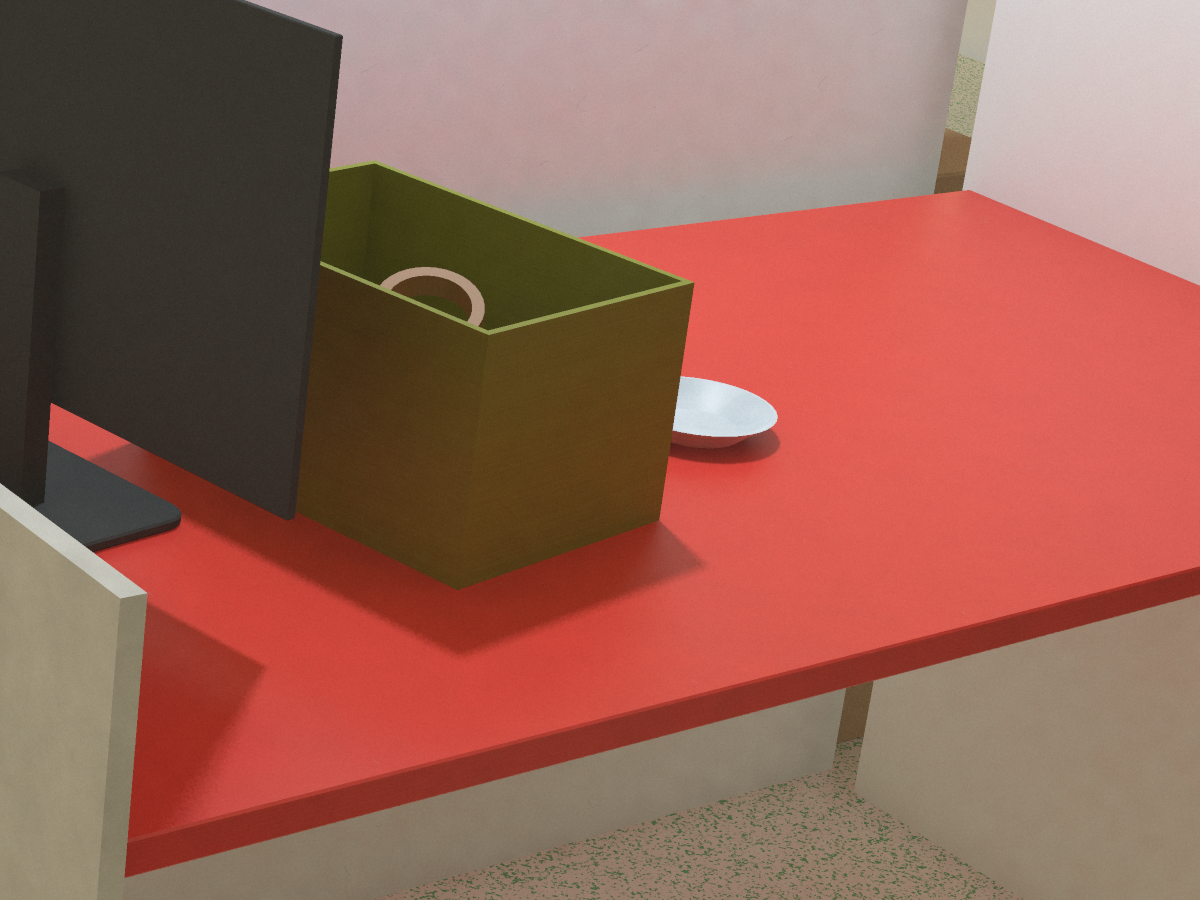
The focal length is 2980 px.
Question: Could you estimate how far the plate @ (718, 414) is from the camera? Use feet. Roughly is fine. Tell me briefly.
Answer: 9 feet, roughly.

Question: What's the range from the camera to the surface at (341, 389)? Use feet. Roughly is fine. Tell me briefly.
Answer: Maybe 8 feet.

Question: Depth estimate for the monitor @ (159, 247), please. Use feet. Roughly is fine. Answer in a sentence.
Answer: It's about 7 feet away.

Question: The surface at (465, 536) is how far from the surface at (507, 295)? Use feet. Roughly is fine. Answer in a sentence.
Answer: It's about 1 foot.

Question: Tell me the distance from the viewpoint to the surface at (465, 536). Use feet. Roughly is fine. Tell me briefly.
Answer: Roughly 8 feet from the viewpoint.

Question: Is the surface at (119, 484) more than 12 feet from where the picture was taken? Answer yes or no.
Answer: no

Question: At what distance from the camera does the surface at (507, 295) appear? Use feet. Roughly is fine. Answer in a sentence.
Answer: That's 9 feet.

